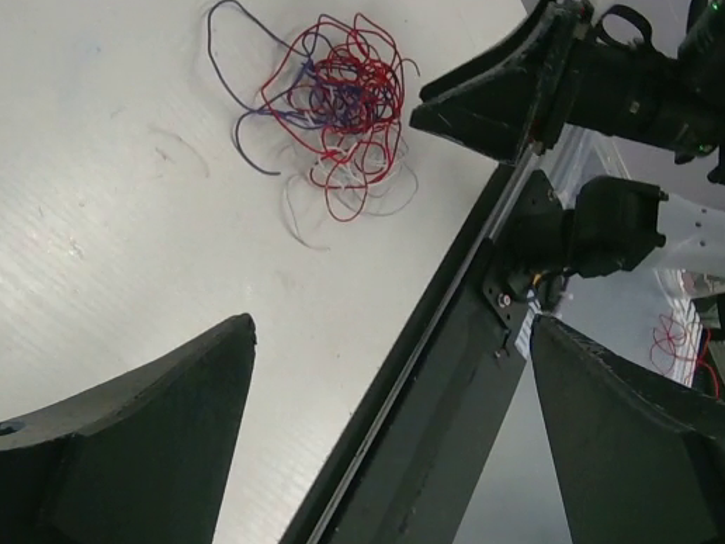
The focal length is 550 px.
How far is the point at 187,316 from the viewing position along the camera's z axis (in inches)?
13.89

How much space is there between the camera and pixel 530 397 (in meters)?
0.59

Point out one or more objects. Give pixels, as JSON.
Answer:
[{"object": "cables", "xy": [326, 107]}]

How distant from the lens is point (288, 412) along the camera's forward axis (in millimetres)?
397

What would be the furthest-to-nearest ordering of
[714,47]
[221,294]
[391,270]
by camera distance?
[391,270]
[221,294]
[714,47]

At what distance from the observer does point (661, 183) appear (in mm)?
793

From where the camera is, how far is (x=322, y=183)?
43.2cm

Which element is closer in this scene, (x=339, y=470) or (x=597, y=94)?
(x=597, y=94)

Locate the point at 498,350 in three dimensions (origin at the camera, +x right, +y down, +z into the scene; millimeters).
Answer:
(139, 81, 559)

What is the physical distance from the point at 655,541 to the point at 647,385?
2.5cm

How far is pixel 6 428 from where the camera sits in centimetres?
7.9

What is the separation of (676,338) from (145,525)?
1.00m

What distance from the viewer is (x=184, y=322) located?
0.35m

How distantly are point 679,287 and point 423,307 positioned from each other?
0.61 meters

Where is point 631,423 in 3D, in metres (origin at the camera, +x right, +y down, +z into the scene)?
(0.043, 0.024, 0.085)

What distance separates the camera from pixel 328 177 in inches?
17.15

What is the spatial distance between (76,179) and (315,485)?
0.26 meters

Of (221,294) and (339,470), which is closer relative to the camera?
(221,294)
